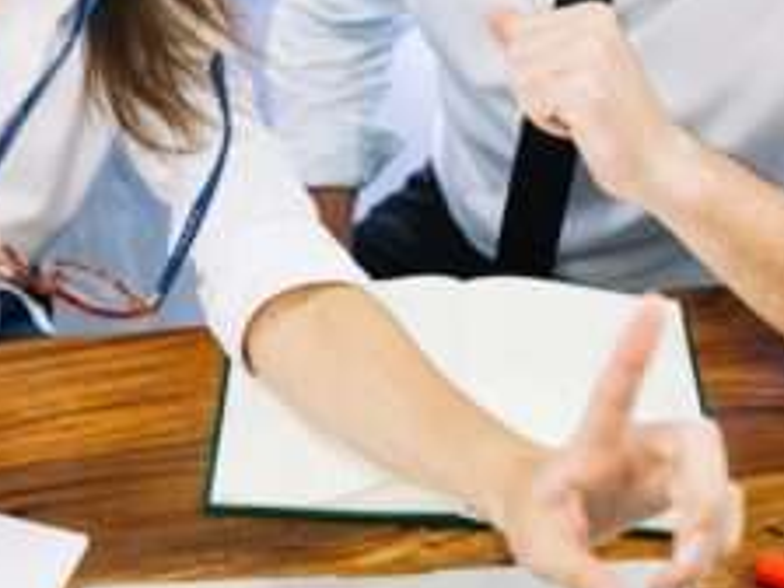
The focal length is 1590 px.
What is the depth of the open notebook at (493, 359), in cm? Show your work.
Endpoints: (218, 397), (706, 412)
Physical size ≈ 33.8 cm
Size in pixels = √((706 - 218)² + (412 - 397)²) = 488 px
Depth = focal length · physical size / size in pixels = 1590 · 33.8 / 488 = 110.1 cm
